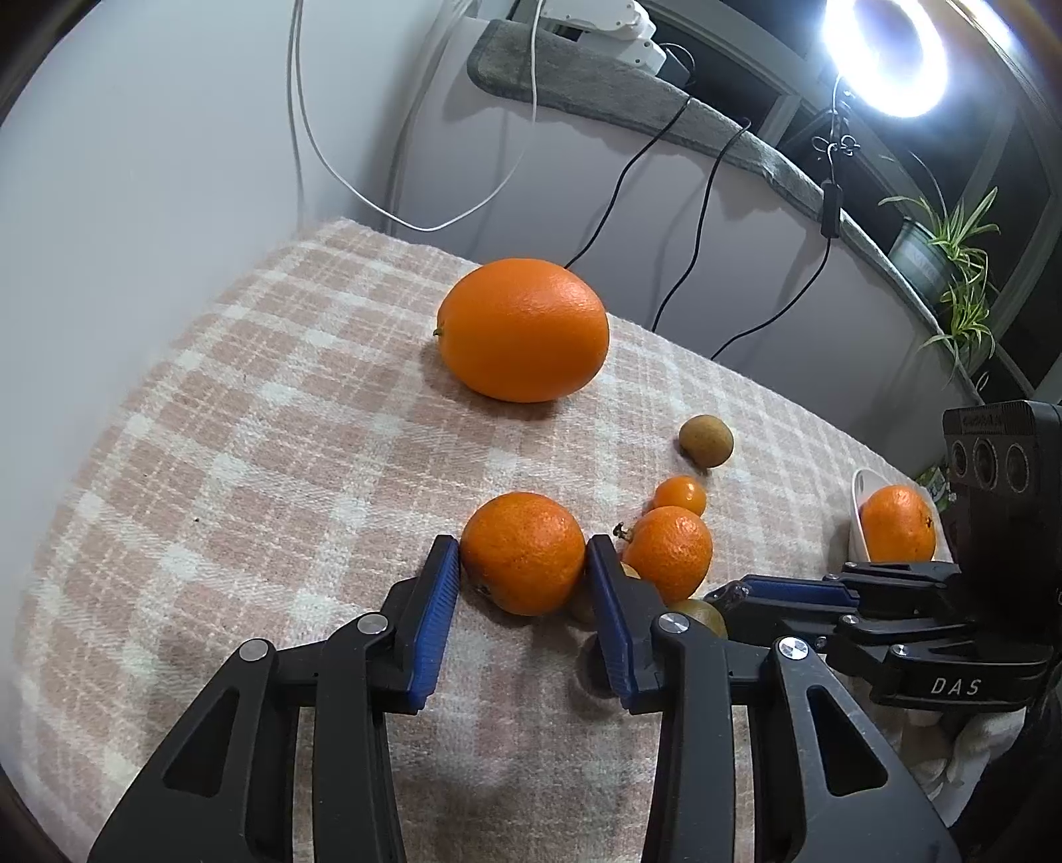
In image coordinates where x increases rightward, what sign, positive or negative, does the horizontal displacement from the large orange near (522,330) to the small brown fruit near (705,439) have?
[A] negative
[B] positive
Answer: [B]
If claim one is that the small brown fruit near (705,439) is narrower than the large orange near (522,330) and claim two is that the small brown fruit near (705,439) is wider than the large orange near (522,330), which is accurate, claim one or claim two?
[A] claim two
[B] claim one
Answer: [B]
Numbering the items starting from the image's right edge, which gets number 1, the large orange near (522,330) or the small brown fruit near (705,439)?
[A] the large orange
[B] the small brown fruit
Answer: [B]
